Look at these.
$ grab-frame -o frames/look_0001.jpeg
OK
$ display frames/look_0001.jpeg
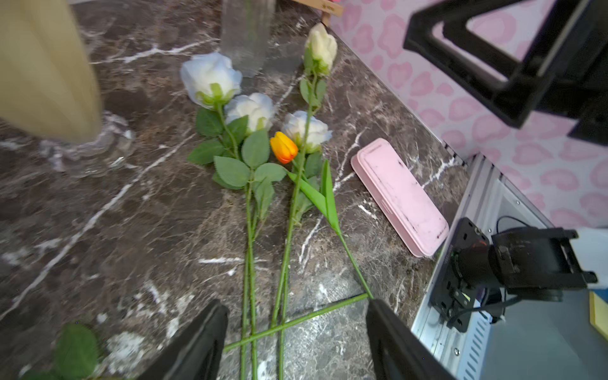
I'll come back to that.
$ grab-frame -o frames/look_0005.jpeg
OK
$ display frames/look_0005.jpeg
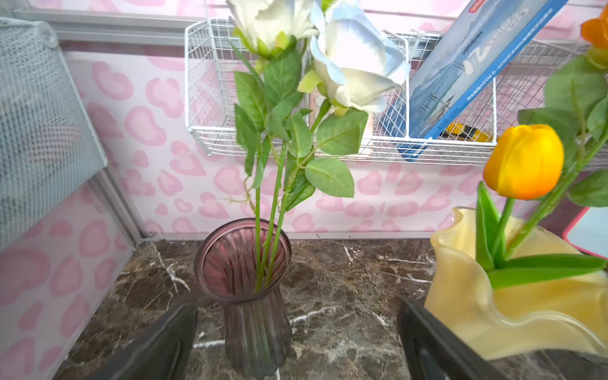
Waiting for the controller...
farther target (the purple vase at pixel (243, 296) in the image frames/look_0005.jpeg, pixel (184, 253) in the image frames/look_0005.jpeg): pixel (184, 253) in the image frames/look_0005.jpeg
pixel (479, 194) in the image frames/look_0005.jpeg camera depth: 17.8 cm
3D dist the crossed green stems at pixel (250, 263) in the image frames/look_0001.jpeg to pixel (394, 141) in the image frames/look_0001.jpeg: 38.2 cm
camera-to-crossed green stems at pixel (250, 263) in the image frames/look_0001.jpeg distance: 27.8 cm
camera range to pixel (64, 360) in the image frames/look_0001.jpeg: 19.9 cm
